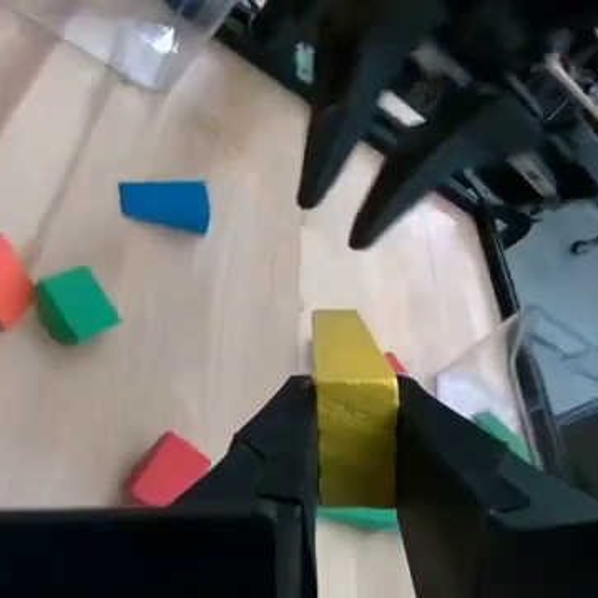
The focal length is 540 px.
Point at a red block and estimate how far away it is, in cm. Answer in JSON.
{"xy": [173, 465], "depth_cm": 27.5}
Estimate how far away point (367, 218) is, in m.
0.204
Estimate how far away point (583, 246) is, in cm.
373.3
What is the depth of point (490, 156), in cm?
20.8
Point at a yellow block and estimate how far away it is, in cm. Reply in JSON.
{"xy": [354, 372], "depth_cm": 9.9}
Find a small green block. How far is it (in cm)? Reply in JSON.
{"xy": [77, 309], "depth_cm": 28.4}
